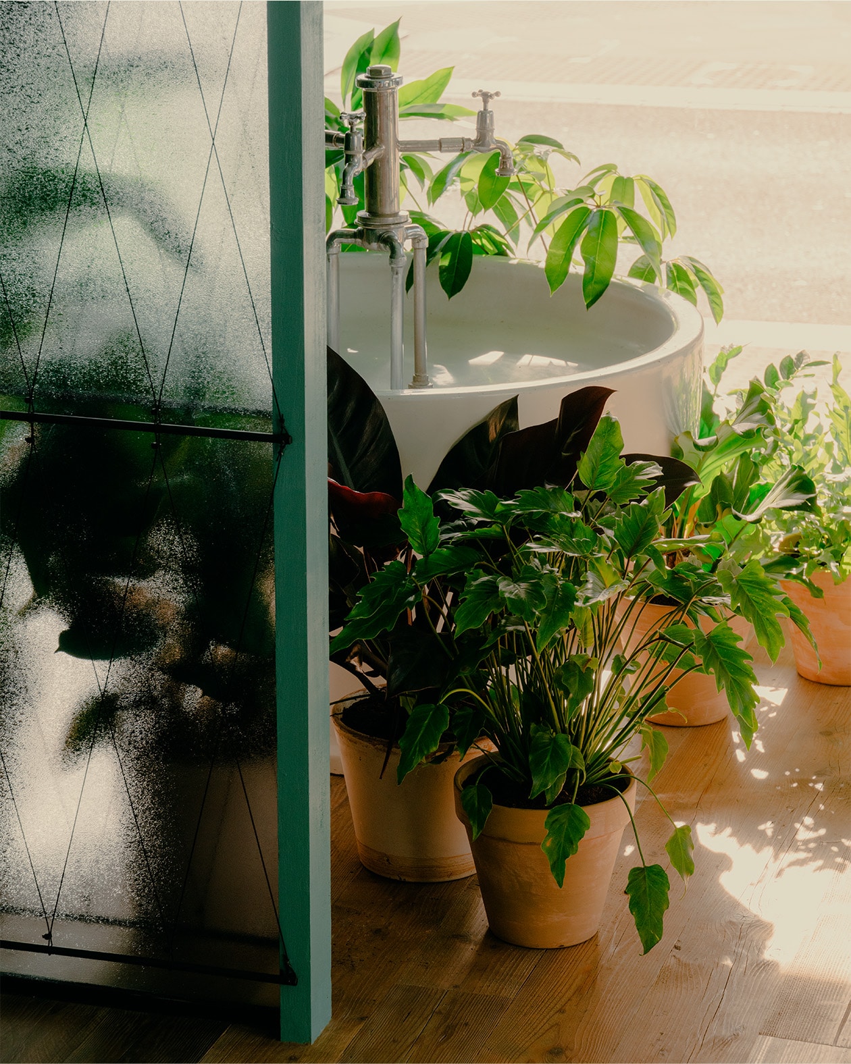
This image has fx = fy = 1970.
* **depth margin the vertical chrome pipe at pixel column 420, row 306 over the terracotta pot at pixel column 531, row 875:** 0.52 m
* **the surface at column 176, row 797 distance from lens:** 2.28 m
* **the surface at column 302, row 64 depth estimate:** 2.03 m
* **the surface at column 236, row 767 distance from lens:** 2.25 m
